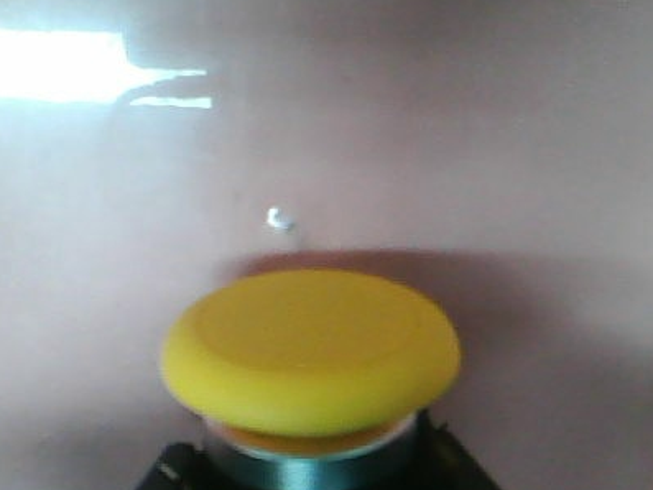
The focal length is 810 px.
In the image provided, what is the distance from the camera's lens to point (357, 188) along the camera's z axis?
0.130 m

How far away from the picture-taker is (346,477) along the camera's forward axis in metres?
0.096

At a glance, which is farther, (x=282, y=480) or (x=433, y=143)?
(x=433, y=143)

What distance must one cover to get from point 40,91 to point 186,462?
0.061 meters

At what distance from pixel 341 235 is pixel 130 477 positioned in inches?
2.22

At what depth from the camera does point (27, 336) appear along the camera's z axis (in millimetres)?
132

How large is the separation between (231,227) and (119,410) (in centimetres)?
3.7

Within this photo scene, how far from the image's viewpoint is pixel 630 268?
0.447 feet

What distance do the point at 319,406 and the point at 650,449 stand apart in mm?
79

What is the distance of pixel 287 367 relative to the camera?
9.6cm

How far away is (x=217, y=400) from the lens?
95mm

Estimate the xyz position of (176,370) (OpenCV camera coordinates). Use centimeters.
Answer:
(-1.9, 1.6, 10.0)

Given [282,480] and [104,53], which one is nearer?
[282,480]

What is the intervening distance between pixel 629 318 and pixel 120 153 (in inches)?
3.45

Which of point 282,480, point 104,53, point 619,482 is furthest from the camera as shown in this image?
point 619,482

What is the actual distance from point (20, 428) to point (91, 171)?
0.046 m

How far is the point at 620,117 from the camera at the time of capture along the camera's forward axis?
0.427 ft

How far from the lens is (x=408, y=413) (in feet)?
0.329

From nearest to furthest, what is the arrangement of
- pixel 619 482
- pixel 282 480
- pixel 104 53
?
pixel 282 480, pixel 104 53, pixel 619 482

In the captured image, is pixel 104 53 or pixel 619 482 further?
pixel 619 482

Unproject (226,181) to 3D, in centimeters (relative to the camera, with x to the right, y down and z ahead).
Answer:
(-1.6, -1.0, 12.8)

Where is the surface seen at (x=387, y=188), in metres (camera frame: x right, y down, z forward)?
(0.010, -0.009, 0.130)

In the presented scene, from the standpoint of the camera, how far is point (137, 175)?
0.127 metres
